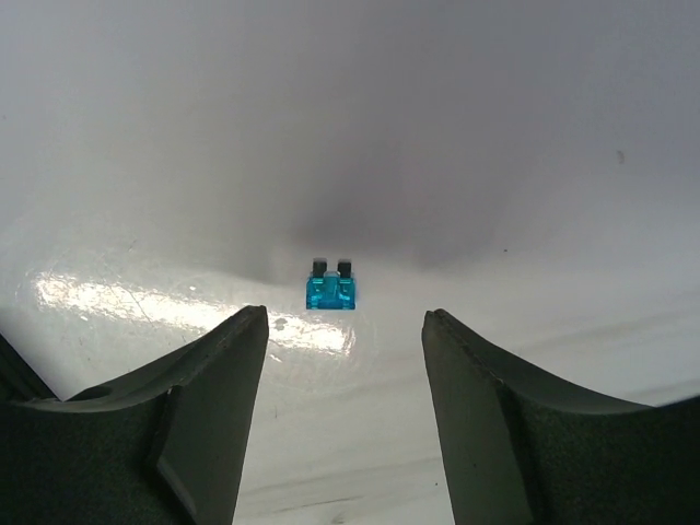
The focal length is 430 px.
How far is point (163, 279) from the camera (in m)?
0.15
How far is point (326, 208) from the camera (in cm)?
14.9
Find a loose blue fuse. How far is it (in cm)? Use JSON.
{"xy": [330, 289], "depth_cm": 15.8}
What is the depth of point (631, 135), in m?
0.15
